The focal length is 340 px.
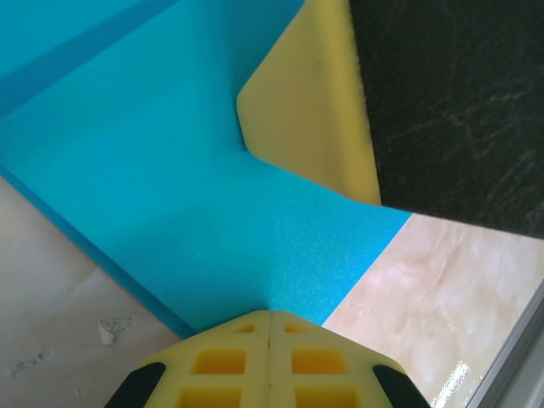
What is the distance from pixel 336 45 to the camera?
0.148ft

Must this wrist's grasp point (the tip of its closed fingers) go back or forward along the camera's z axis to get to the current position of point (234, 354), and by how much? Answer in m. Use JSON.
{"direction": "back", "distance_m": 0.023}

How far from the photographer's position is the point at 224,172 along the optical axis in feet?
0.292

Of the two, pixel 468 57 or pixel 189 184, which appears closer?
pixel 468 57

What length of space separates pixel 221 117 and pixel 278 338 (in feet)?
0.186

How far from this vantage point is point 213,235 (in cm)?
8.7

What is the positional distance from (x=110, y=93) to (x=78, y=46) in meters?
0.011

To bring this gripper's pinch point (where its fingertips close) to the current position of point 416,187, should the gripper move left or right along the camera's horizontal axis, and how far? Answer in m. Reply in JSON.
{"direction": "right", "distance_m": 0.020}

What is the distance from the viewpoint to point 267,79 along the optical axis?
0.220 feet

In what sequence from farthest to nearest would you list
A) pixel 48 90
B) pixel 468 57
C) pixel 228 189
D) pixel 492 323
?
1. pixel 492 323
2. pixel 228 189
3. pixel 48 90
4. pixel 468 57

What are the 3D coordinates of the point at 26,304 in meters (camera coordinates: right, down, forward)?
(-0.049, 0.020, 0.068)

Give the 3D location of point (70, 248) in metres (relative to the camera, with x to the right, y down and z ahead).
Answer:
(-0.043, 0.009, 0.072)

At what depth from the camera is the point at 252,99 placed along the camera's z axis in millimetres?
78

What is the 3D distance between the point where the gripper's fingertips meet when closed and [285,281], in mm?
14

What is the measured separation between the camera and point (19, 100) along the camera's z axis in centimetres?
6.7

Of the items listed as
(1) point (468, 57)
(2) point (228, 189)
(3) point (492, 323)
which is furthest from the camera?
(3) point (492, 323)

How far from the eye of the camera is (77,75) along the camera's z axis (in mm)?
72

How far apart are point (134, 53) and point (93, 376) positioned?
7.5cm

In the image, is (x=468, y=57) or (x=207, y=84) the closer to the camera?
(x=468, y=57)

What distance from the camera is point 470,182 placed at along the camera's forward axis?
0.043 meters

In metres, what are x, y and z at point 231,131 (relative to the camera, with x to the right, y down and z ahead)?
(-0.009, -0.020, 0.090)

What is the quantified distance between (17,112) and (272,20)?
0.070 m

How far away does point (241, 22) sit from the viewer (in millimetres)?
92

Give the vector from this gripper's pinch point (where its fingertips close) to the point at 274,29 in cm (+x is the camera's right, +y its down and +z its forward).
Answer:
(0.1, -8.6, 0.3)

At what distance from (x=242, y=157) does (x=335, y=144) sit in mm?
44

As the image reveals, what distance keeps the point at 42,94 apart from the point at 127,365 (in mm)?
63
